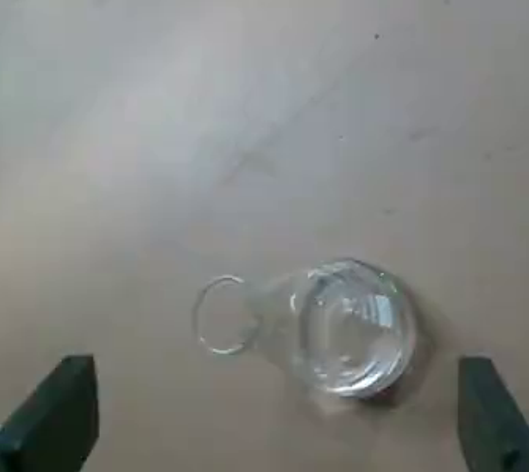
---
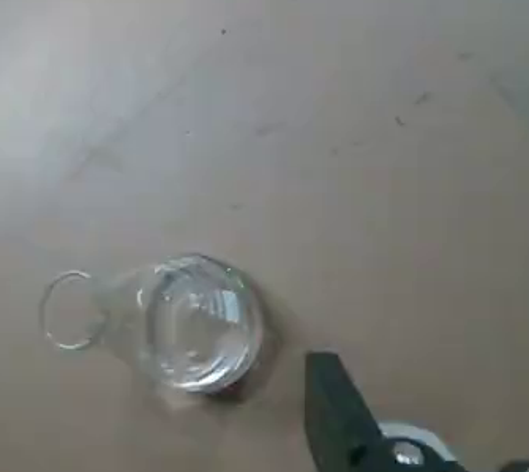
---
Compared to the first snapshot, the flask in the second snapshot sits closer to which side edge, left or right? Left
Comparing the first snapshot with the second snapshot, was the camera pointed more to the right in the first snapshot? No
